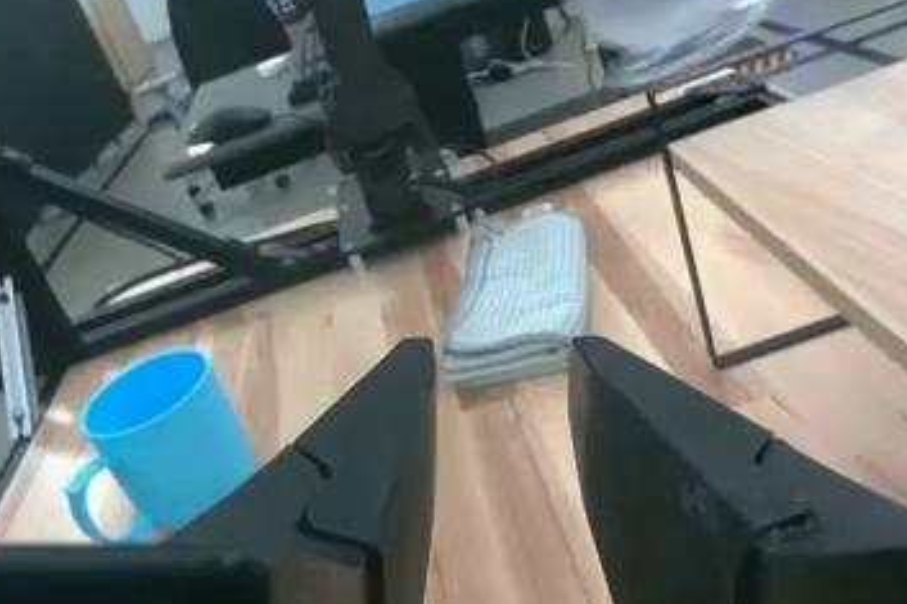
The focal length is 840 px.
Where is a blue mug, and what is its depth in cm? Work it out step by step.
Position in the image: (165, 433)
Endpoints: (67, 491), (232, 409)
Apparent size = sqrt((232 - 67)^2 + (491 - 409)^2) = 184 px
True size ≈ 10.5 cm
Depth = focal length * true size / apparent size = 840 * 10.5 / 184 = 47.9 cm
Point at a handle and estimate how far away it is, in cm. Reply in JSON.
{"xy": [91, 471], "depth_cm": 49.4}
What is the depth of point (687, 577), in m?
0.071
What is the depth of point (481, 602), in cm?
40.8
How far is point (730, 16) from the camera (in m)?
0.307
